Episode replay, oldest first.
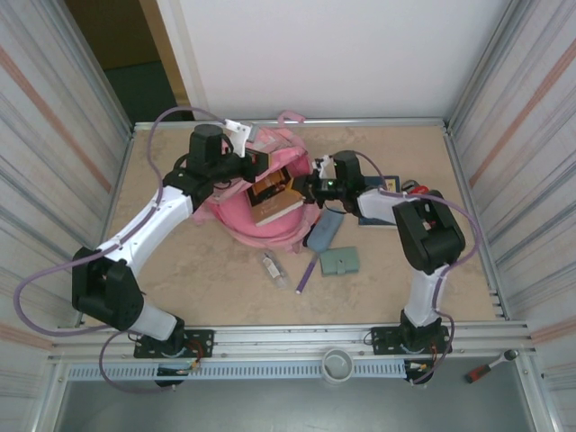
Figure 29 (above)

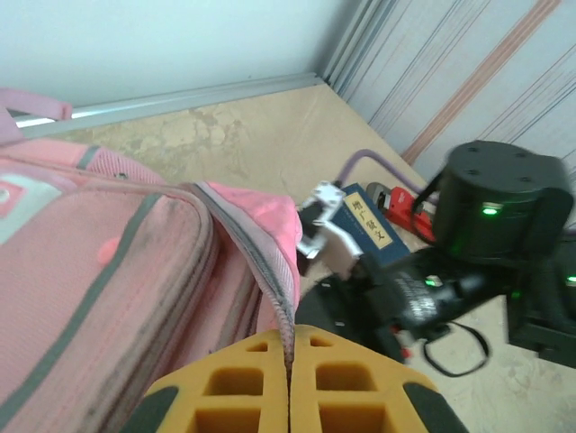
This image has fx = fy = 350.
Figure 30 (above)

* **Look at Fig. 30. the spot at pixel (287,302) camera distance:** 88 millimeters
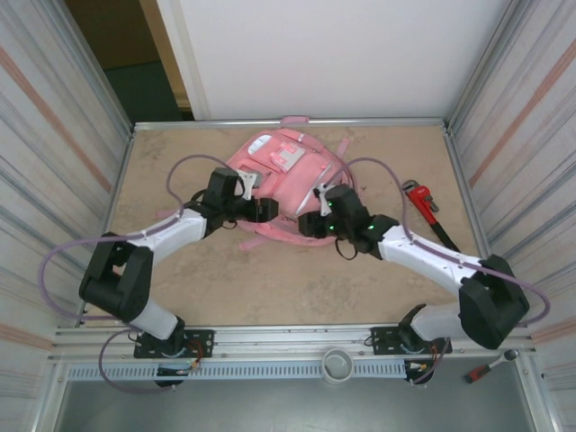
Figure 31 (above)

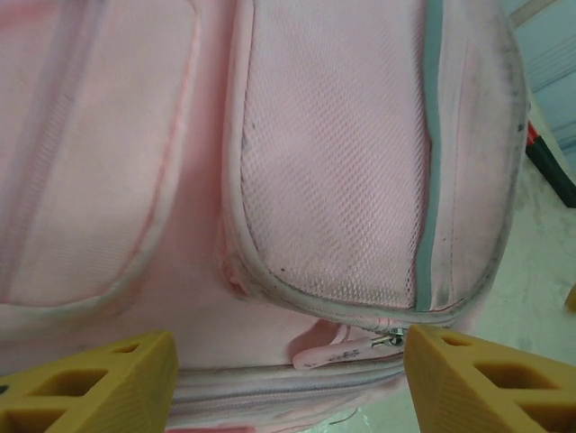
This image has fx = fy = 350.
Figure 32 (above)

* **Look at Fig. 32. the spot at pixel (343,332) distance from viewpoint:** 140 millimeters
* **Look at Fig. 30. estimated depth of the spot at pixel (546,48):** 538 millimeters
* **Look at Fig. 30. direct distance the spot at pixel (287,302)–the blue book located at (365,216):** 453 millimeters
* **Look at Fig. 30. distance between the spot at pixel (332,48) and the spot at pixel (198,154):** 471 millimeters
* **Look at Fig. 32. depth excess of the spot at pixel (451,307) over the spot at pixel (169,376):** 60 millimeters
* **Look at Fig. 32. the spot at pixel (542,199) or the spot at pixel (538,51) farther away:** the spot at pixel (538,51)
